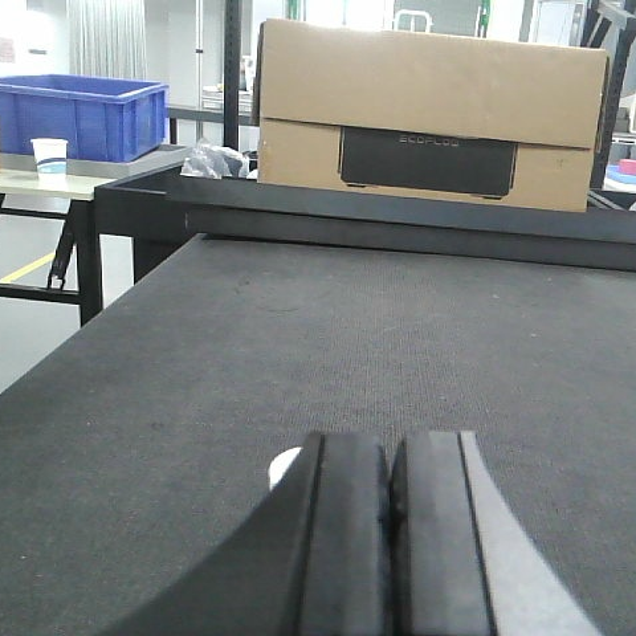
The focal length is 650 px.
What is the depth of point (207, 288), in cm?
70.7
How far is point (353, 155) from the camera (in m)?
0.90
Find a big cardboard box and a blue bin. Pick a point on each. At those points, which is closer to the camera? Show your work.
Big cardboard box: pixel (427, 111), depth ~ 88.4 cm
Blue bin: pixel (82, 111), depth ~ 144.0 cm
Depths: 88.4 < 144.0
Closer: big cardboard box
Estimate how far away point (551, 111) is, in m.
0.89
